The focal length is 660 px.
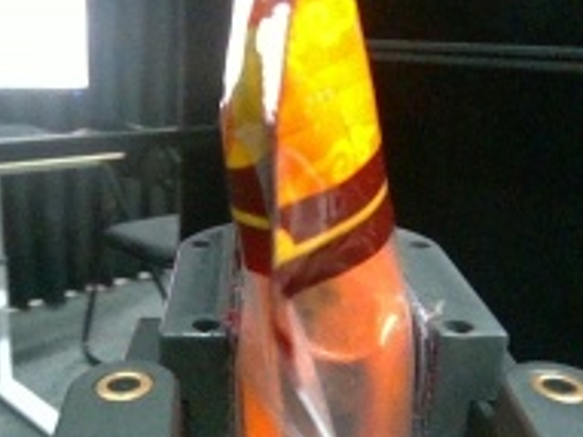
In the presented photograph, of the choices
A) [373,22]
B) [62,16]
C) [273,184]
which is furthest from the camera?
[62,16]

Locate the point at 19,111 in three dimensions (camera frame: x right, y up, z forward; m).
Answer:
(-0.786, 0.308, 1.880)

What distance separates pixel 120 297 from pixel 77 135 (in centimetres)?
140.1

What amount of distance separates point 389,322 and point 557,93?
1223 millimetres

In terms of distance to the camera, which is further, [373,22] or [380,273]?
[373,22]

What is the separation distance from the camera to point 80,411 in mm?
65

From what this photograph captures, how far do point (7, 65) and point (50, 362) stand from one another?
0.91 metres

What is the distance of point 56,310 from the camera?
94.26 inches

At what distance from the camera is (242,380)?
0.08 metres

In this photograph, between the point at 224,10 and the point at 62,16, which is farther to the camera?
the point at 62,16

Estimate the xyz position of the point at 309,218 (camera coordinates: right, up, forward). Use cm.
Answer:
(0.2, 0.0, 7.1)

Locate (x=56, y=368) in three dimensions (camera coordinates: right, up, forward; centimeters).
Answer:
(-72.1, -45.8, 195.8)

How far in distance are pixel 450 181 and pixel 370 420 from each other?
1.29 meters

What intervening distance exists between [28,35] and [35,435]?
1005mm

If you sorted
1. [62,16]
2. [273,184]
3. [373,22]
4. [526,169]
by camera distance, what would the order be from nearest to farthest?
[273,184], [526,169], [373,22], [62,16]

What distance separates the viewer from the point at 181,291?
8.7cm

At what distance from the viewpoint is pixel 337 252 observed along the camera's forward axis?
71 mm

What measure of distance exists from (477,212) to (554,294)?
0.20 metres

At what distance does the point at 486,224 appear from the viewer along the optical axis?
128.7 cm

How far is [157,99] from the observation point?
8.220 ft

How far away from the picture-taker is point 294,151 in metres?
0.07

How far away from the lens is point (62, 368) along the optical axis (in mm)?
1961

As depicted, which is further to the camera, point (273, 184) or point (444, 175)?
point (444, 175)
